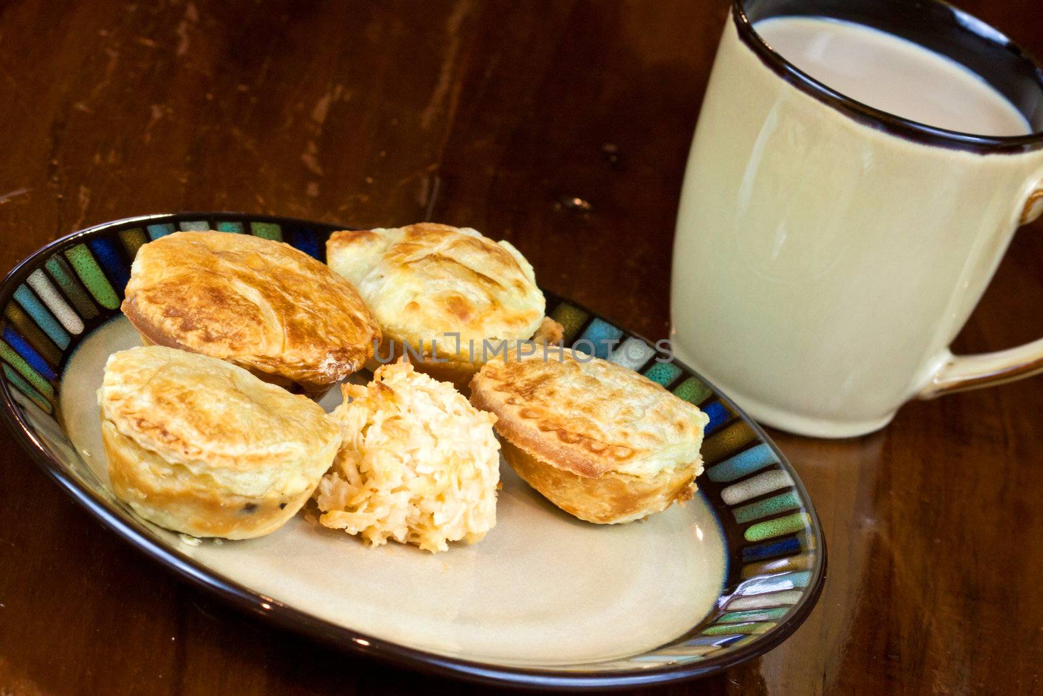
lens-to-point 649,564 distance: 42.8 centimetres
point 1030,565 depth value: 48.4 centimetres
camera depth of the mini pie at 251,307: 41.2 centimetres
